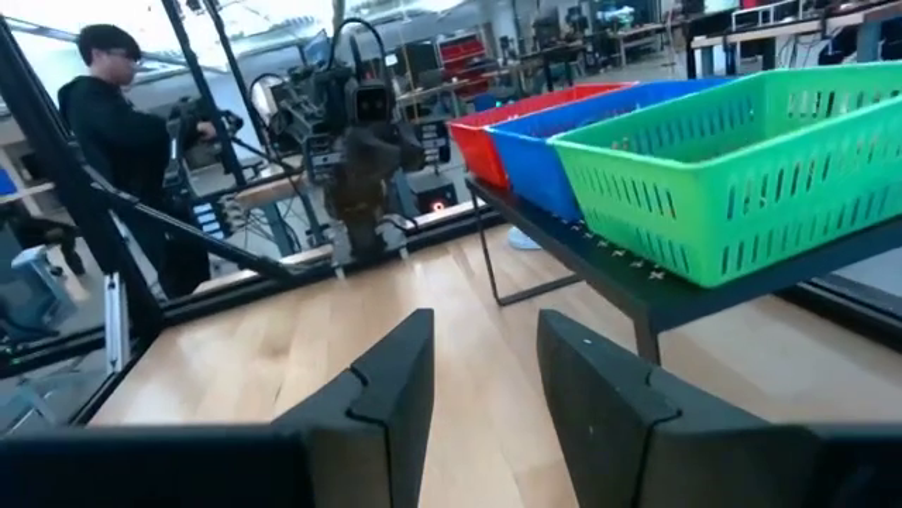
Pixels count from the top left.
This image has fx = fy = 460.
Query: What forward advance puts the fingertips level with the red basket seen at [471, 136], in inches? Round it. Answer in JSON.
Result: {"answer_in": 12}
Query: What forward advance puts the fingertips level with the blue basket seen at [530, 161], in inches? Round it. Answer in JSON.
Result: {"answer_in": 8}
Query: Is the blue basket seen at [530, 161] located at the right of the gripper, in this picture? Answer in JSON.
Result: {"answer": true}
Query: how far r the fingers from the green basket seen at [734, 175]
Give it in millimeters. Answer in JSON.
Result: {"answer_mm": 112}
